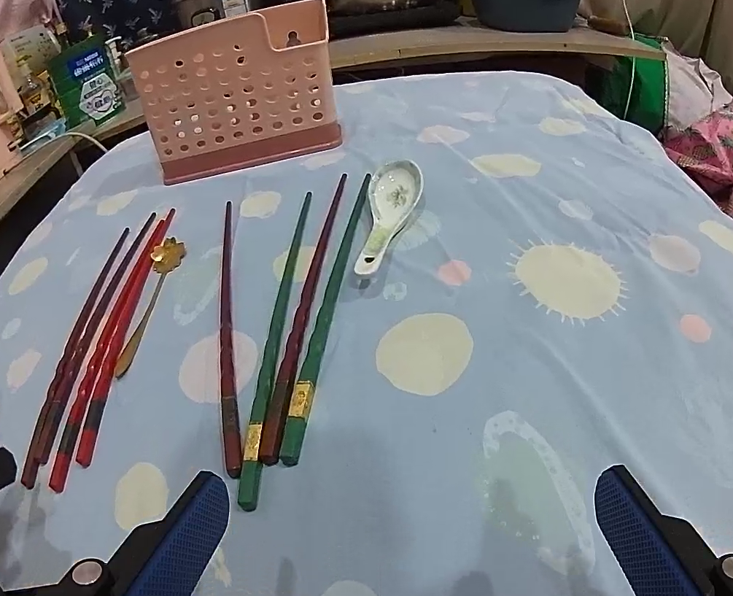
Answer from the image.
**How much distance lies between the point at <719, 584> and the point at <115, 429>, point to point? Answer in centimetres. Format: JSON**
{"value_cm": 25.3}

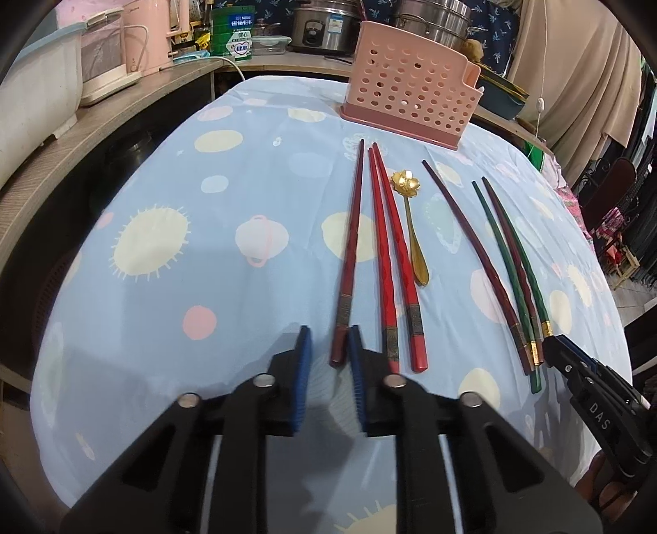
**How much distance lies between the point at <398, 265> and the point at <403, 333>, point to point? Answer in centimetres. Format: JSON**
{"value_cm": 4.9}

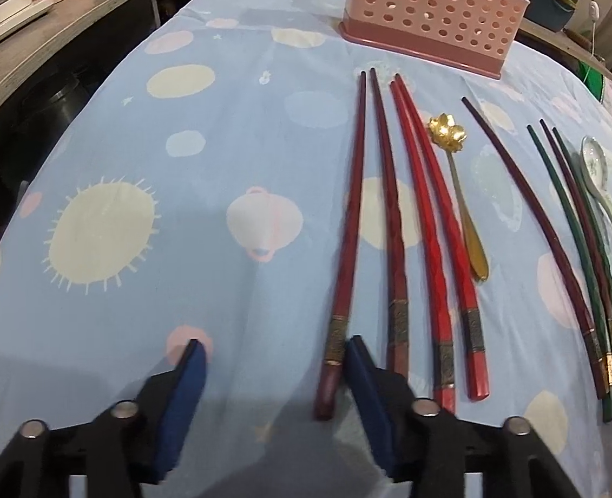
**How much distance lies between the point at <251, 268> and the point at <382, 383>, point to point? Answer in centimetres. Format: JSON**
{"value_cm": 7.4}

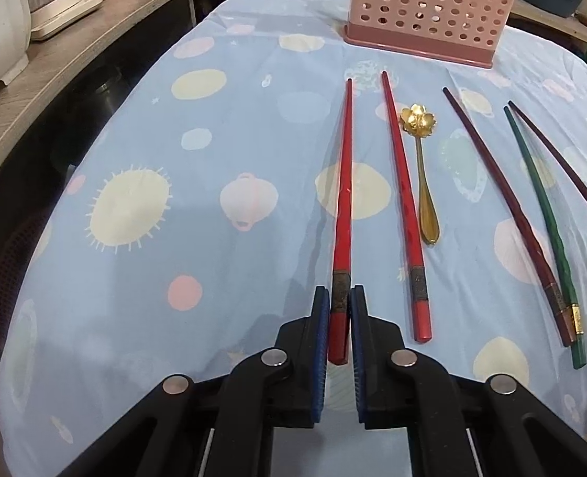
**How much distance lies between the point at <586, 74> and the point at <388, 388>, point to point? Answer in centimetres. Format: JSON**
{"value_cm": 61.5}

